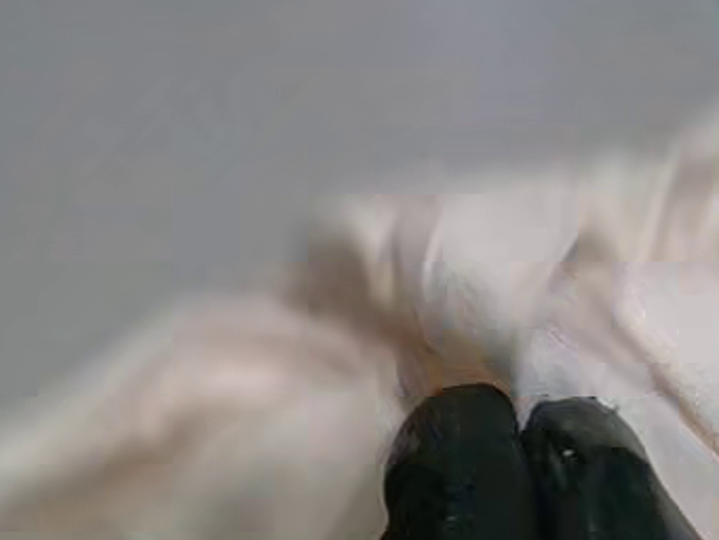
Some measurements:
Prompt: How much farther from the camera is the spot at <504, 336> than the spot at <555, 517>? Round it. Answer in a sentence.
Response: The additional distance from the camera to the spot at <504, 336>, beyond the spot at <555, 517>, is 0.04 metres.

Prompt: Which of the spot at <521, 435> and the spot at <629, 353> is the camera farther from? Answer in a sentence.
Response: Of the spot at <521, 435> and the spot at <629, 353>, the more distant from the viewpoint is the spot at <629, 353>.

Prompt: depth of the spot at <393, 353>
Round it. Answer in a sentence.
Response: Judging by eye, the spot at <393, 353> is 0.12 metres from the camera.

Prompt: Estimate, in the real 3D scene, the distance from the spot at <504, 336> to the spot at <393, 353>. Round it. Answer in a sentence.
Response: The estimated distance from the spot at <393, 353> to the spot at <504, 336> is 0.02 metres.

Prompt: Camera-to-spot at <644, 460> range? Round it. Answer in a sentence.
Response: The distance from the camera to the spot at <644, 460> is 0.07 metres.

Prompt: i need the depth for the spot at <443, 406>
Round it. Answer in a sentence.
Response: In this image, the depth of the spot at <443, 406> is roughly 0.09 metres.

